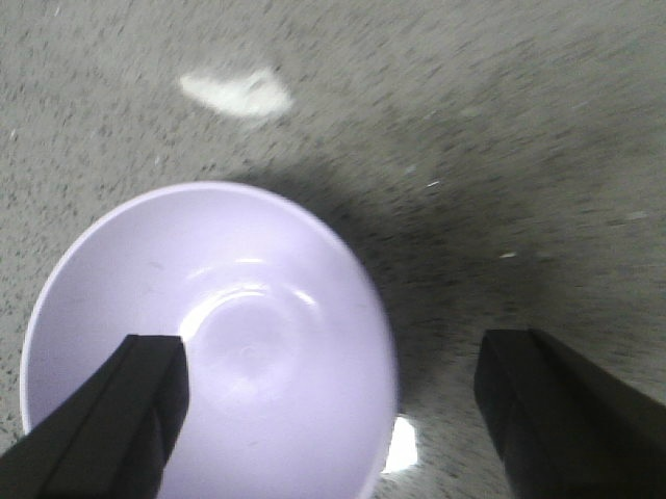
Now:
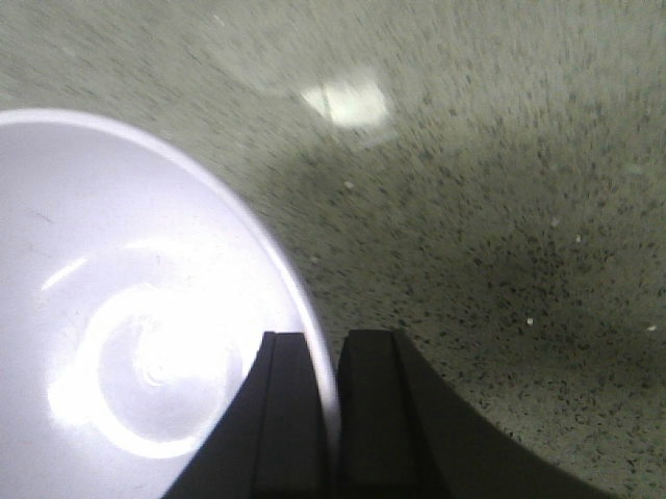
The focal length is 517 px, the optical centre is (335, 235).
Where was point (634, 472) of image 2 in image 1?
hidden
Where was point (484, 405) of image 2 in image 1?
hidden
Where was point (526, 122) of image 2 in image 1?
[371, 80]
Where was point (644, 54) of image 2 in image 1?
[466, 2]
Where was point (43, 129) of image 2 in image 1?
moved
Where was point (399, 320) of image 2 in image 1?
hidden
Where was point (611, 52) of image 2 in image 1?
[437, 4]
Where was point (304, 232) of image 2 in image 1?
hidden
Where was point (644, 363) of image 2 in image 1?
[504, 286]
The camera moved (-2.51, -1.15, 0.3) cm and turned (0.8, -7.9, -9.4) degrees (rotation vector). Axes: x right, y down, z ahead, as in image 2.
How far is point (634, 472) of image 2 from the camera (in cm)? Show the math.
Same point in image 1: hidden, so can't triangulate
Estimated depth ≈ 20.2 cm
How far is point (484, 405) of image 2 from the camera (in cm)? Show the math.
Same point in image 1: hidden, so can't triangulate
Estimated depth ≈ 22.1 cm
